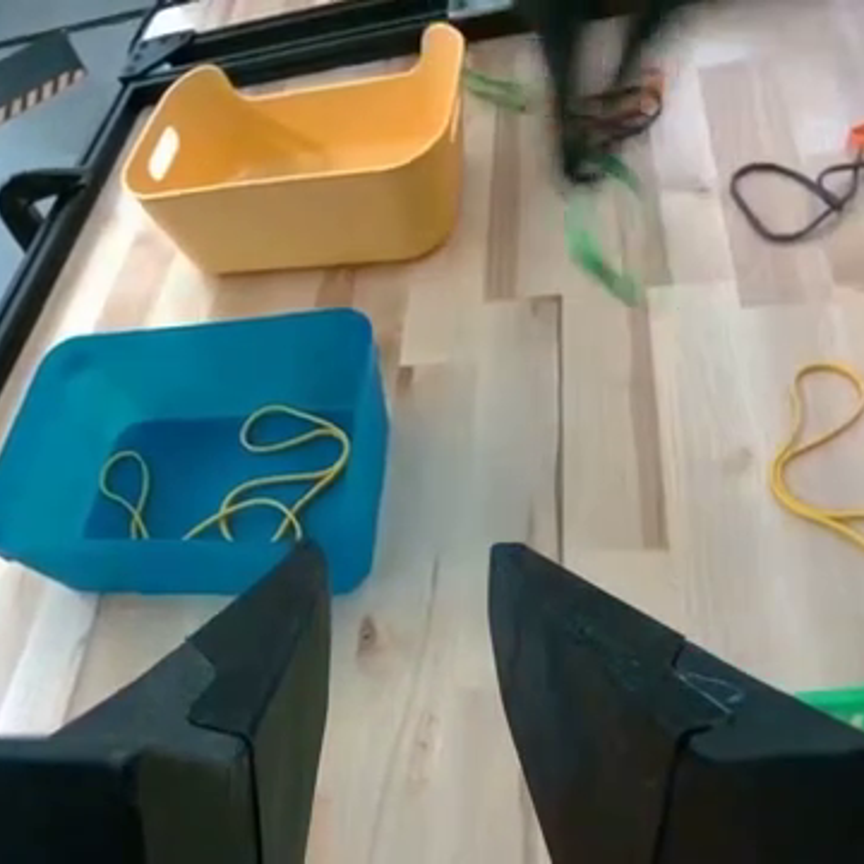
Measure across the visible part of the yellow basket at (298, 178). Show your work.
Physical size ≈ 20.3 cm
Edges: (133, 193), (459, 134)
Apparent size = sqrt((459 - 133)^2 + (193 - 134)^2) = 331 px
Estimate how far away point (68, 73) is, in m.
2.781
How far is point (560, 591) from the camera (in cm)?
8.8
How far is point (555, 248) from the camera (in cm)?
44.8
